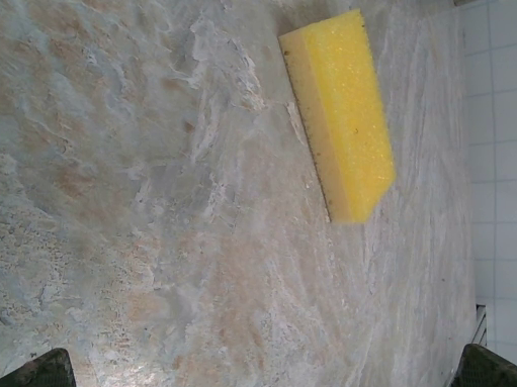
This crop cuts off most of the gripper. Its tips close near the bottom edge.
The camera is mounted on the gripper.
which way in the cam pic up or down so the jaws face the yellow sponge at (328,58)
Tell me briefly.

Up, in the camera frame.

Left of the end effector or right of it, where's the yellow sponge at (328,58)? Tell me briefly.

My answer: right.

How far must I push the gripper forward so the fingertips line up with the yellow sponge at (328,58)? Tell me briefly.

About 6.2 inches, forward only.

